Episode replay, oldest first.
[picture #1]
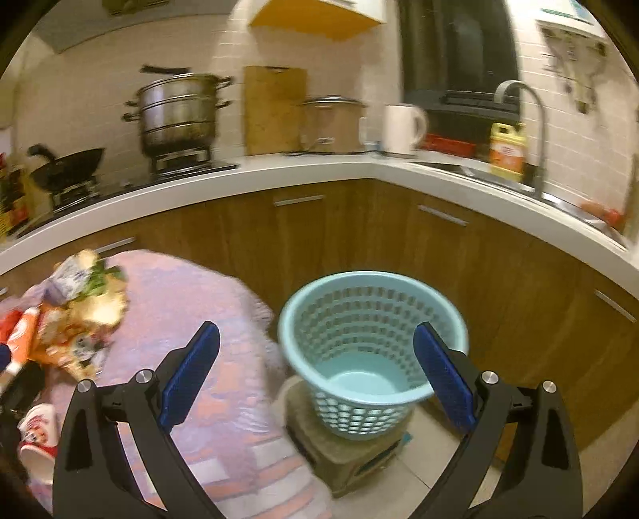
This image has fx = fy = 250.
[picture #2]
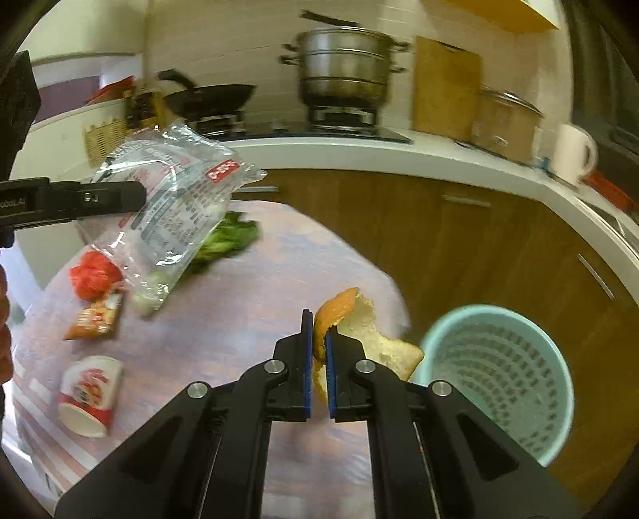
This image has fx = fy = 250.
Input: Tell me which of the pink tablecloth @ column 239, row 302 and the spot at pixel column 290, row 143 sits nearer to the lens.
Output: The pink tablecloth @ column 239, row 302.
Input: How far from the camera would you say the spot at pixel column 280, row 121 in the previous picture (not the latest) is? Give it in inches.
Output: 39.6 in.
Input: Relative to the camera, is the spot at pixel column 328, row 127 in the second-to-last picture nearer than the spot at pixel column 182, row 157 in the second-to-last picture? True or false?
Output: False.
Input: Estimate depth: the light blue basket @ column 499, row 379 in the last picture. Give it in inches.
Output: 12.8 in.
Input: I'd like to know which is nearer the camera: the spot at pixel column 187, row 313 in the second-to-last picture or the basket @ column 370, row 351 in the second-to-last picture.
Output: The spot at pixel column 187, row 313 in the second-to-last picture.
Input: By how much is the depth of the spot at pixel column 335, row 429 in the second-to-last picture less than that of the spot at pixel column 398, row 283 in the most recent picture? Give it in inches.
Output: 10.7 in.
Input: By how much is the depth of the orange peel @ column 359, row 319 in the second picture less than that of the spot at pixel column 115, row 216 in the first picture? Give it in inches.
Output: 10.7 in.
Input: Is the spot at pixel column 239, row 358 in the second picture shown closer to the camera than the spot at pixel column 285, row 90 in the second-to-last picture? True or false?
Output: True.
